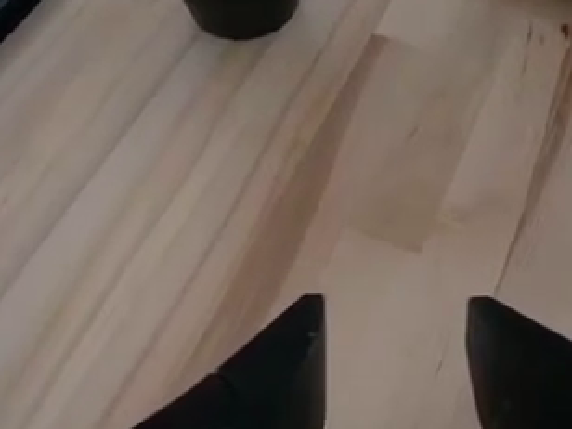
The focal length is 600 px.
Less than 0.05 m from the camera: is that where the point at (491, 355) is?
No
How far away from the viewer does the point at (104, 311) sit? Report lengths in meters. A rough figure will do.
0.35 m
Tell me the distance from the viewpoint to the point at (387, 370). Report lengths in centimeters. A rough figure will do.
32 cm
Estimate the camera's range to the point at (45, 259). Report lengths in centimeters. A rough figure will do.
37 cm
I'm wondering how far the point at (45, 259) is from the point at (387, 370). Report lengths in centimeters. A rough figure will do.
21 cm
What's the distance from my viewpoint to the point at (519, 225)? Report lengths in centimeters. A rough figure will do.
35 cm
